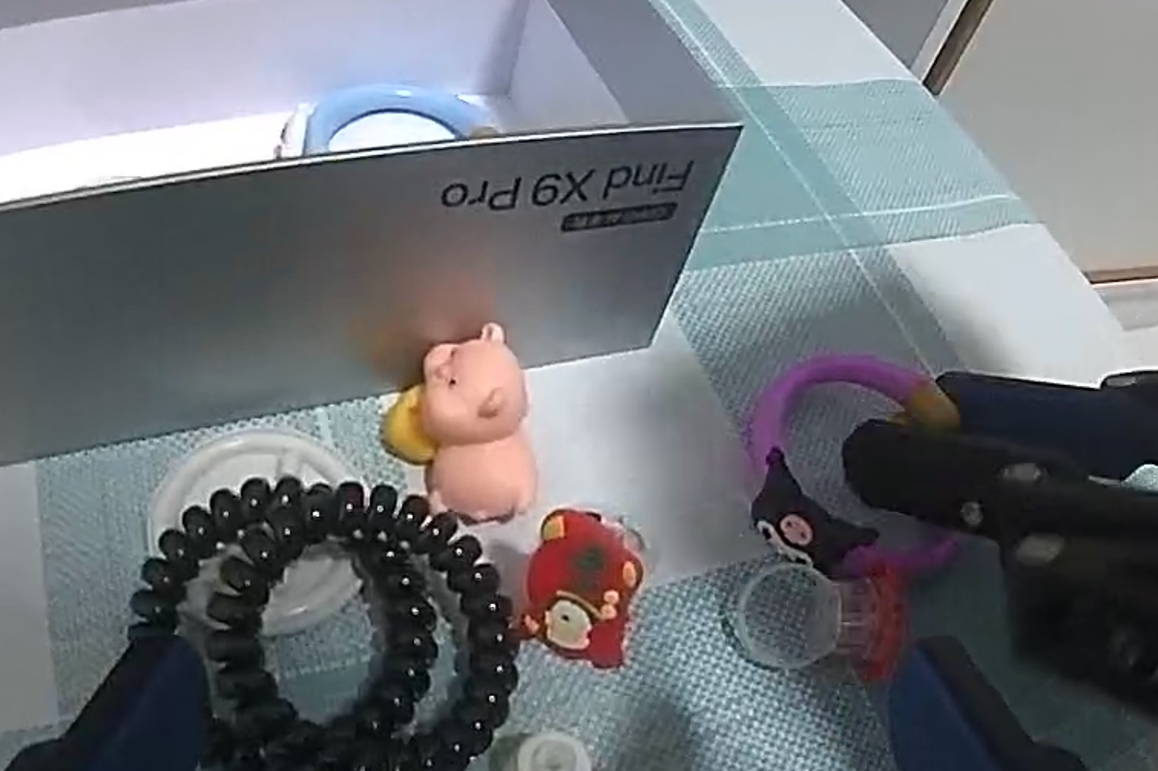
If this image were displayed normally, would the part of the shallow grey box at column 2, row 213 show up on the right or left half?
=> Left.
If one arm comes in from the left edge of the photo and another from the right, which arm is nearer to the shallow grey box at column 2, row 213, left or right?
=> Left.
